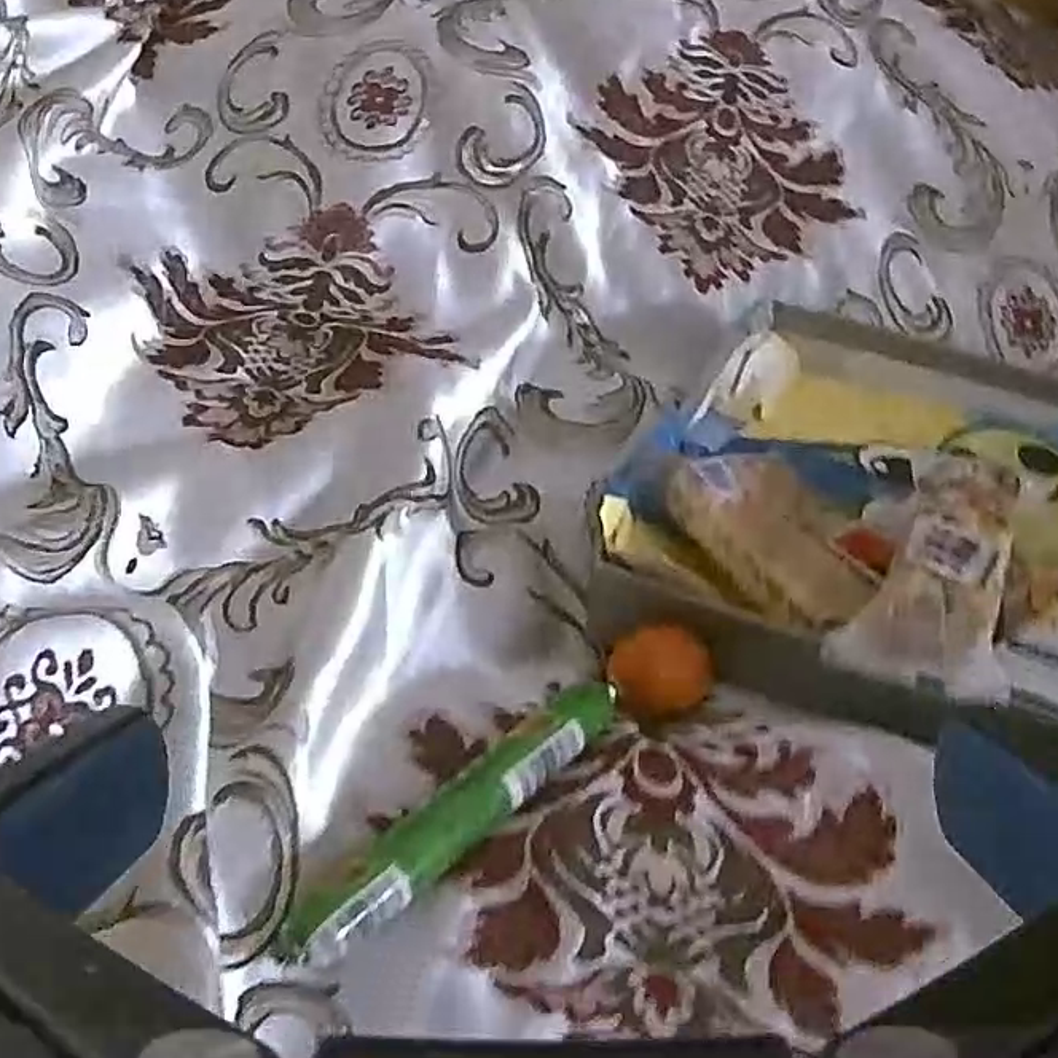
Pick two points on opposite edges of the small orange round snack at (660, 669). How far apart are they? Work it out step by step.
Actual size ≈ 3.4 cm
Opposite edges: (639, 624), (682, 716)
Size in pixels = √((682 − 639)² + (716 − 624)²) = 102 px
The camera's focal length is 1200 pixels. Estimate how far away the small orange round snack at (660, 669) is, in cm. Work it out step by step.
Depth = focal length × actual size / size in pixels = 1200 × 3.4 / 102 = 40.0 cm
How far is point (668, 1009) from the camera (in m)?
0.289
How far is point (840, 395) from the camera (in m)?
0.592
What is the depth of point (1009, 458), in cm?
56.2
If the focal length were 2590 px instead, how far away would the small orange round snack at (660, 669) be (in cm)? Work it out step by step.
Depth = focal length × actual size / size in pixels = 2590 × 3.4 / 102 = 86.3 cm
